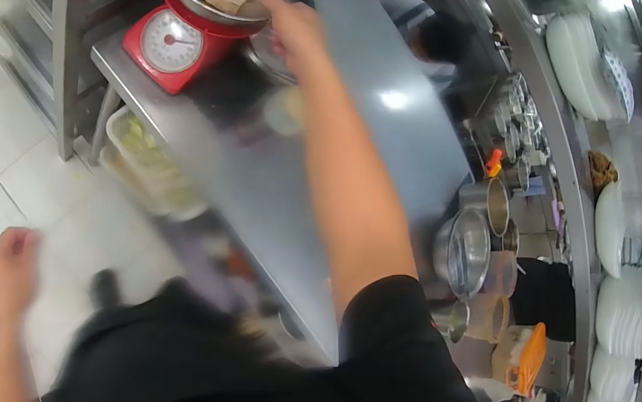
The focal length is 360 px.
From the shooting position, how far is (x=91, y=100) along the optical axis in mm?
1005

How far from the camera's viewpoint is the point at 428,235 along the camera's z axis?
3.410 feet

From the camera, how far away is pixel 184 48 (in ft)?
1.67

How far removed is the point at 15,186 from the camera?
97.2 centimetres

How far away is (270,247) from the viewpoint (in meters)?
0.63

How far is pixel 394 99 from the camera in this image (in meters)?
1.01

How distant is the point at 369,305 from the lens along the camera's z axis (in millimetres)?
303

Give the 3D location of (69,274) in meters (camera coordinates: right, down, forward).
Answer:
(-0.919, 0.251, 1.084)

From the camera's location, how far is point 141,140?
78.1cm

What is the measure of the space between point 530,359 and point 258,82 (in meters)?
1.32

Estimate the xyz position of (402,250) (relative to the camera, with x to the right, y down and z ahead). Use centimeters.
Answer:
(8.6, 4.9, 37.0)

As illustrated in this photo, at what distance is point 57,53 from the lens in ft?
1.51

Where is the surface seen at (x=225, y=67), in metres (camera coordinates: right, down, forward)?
(-0.163, -0.249, 0.622)
